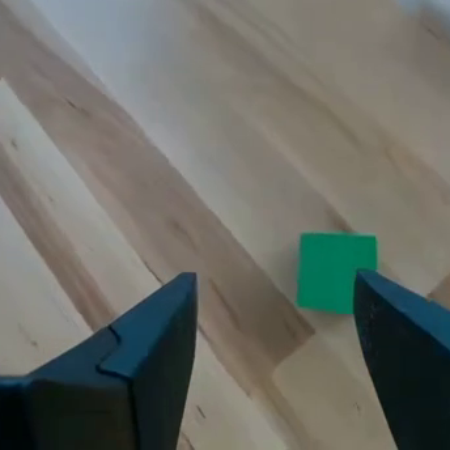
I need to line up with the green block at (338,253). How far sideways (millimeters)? right 29 mm
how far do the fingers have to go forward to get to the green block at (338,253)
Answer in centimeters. 5.6 cm
